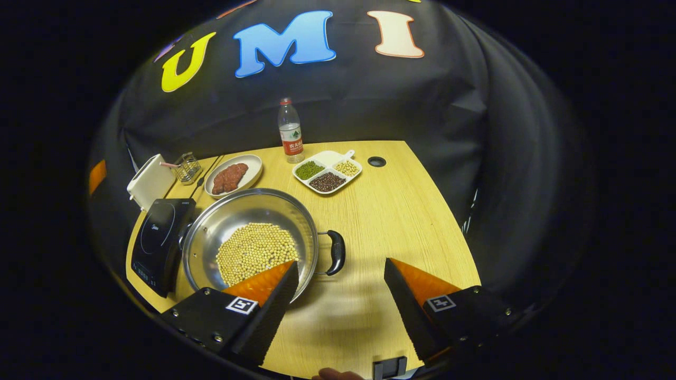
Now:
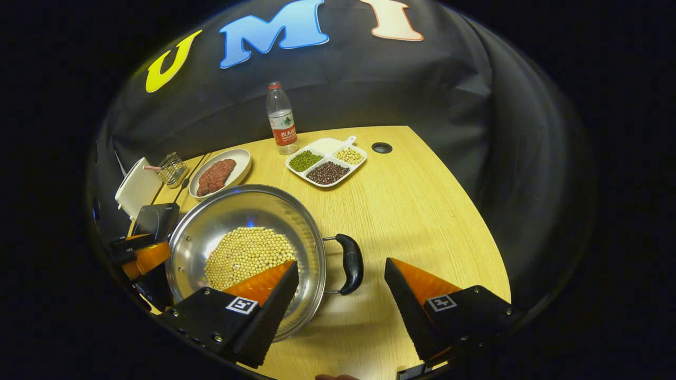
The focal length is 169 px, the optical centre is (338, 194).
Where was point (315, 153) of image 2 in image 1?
[317, 164]
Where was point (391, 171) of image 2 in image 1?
[381, 183]
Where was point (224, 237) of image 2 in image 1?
[236, 230]
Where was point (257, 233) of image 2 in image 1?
[266, 228]
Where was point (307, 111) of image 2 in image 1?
[313, 124]
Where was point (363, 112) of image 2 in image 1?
[363, 127]
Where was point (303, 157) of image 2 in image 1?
[308, 166]
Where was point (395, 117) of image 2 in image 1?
[392, 132]
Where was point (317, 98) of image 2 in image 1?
[323, 113]
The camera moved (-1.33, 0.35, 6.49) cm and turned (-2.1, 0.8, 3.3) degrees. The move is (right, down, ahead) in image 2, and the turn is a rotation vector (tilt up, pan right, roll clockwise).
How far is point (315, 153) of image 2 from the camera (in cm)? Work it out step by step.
Same point in image 1: (317, 164)
Lens distortion: small
Without the rotation = (317, 164) rotated by (2.1, -0.8, -3.3) degrees = (313, 159)
Parallax in y = 159 - 153 = 6 px, too small to triangulate
Estimated depth ≈ 40.8 cm
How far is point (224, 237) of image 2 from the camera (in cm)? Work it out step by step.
Same point in image 1: (236, 230)
Lens distortion: too large to triangulate
Estimated depth ≈ 25.2 cm
